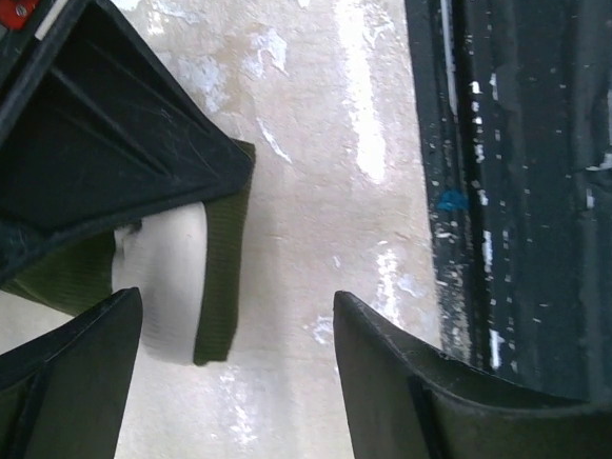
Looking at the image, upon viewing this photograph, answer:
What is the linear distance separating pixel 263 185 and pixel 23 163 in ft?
0.33

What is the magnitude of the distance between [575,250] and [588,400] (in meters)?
0.07

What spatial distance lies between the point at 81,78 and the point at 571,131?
7.69 inches

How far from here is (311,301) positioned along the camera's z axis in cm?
20.3

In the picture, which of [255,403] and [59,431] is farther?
[255,403]

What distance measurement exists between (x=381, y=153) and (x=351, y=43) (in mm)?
47

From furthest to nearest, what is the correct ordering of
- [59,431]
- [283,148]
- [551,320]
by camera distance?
[551,320] > [283,148] > [59,431]

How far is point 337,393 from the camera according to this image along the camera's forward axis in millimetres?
210

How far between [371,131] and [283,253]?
64 millimetres

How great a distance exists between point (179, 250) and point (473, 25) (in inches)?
5.98

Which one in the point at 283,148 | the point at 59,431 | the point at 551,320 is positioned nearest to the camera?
the point at 59,431

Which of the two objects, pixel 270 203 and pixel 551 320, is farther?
pixel 551 320

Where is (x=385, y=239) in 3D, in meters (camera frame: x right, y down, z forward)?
(0.034, 0.004, 0.204)

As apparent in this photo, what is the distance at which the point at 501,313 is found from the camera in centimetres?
21.4

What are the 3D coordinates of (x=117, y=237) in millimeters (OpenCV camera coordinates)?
(-74, 3, 171)

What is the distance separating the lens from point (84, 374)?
9.5 cm

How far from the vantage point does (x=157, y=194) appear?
135 mm

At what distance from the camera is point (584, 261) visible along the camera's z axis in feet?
0.70

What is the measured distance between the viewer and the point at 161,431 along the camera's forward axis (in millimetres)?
199

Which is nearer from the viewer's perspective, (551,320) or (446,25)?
(446,25)

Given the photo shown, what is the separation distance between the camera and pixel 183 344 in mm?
157

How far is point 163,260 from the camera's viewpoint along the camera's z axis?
153mm

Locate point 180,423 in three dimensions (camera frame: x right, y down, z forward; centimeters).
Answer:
(-5.7, 8.8, 20.0)
